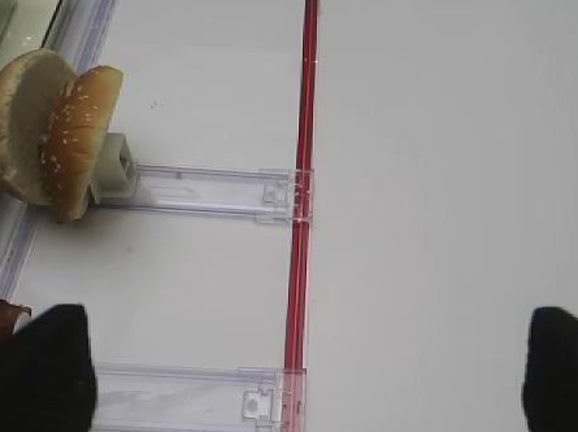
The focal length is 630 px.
Input: Report the depth value at the spot at x=69, y=397. Use cm. Reply in plain English.
Output: Estimated at 11.1 cm.
Input: Answer this for the image: the spot at x=91, y=247 closer to the camera than the spot at x=438, y=38?
Output: yes
Input: Give the depth of the spot at x=357, y=200 relative to the camera. Use cm. Reply in plain English.
Output: Maybe 41.1 cm.
Input: Is the spot at x=221, y=0 in excess of 20 cm from the lens?
Output: yes
